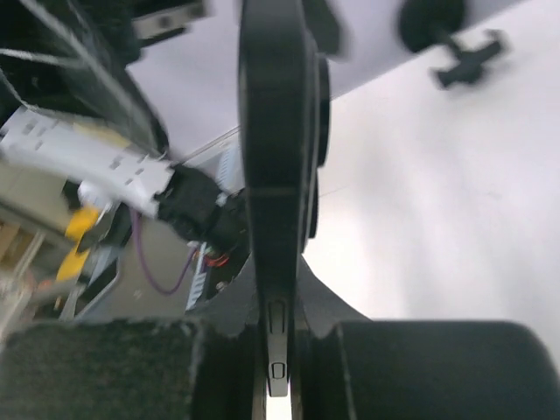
how far away is the phone stand at 442,30 from the camera in this shot
(in inches) Leave out the unit.

20.2

Estimate how far from the lens the spot at 193,173 is. (in inches) Leave out the unit.

18.0

Please estimate how far the spot at 56,207 lies from the phone stand at 442,30. (in inches) Leave out the unit.

107.9

What's the depth to the spot at 91,243, in inches? Leave out the unit.

32.9

Camera distance of the spot at 56,248, in inches? Leave out the unit.

102.1

Work out how far the spot at 56,207 is from the camera's viewpoint. (in inches) Leave out the unit.

97.7

What distance is the spot at 543,73 from the camera at, in inches? Leave out the unit.

14.8

